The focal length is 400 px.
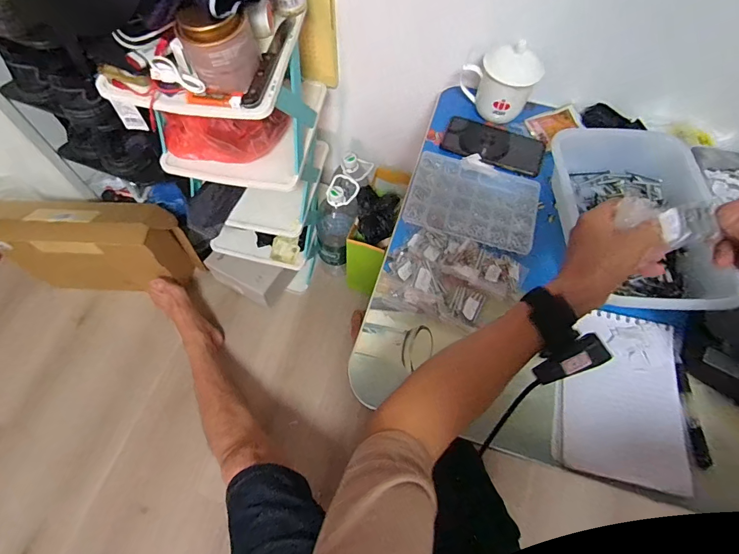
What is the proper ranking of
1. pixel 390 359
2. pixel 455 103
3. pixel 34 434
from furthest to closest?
pixel 34 434, pixel 455 103, pixel 390 359

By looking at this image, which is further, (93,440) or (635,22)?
(93,440)

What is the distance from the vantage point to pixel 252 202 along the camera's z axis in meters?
0.82

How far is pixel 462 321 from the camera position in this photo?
1.713 feet

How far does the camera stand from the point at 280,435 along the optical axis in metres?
0.91

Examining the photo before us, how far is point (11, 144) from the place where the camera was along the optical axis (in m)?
0.92

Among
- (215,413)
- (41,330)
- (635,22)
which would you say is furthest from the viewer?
(41,330)

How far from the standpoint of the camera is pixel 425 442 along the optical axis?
0.33 metres

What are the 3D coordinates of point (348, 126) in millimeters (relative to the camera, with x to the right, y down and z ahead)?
(-52, -361, 952)

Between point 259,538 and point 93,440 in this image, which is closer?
point 259,538

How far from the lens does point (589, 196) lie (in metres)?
0.63

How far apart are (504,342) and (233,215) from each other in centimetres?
63.8

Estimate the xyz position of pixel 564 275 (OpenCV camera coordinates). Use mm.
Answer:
(183, -1, 373)

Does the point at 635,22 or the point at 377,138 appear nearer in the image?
the point at 635,22

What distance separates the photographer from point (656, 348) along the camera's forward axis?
51.4cm

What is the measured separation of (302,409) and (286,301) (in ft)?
0.91

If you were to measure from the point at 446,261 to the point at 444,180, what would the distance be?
14.6cm

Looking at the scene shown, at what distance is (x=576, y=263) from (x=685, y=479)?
1.003 ft

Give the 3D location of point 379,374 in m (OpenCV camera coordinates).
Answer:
(0.012, 0.122, 0.495)

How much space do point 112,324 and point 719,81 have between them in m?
1.29

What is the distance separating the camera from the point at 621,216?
393 millimetres

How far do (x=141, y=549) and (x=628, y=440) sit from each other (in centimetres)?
91.4

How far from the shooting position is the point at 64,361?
988mm
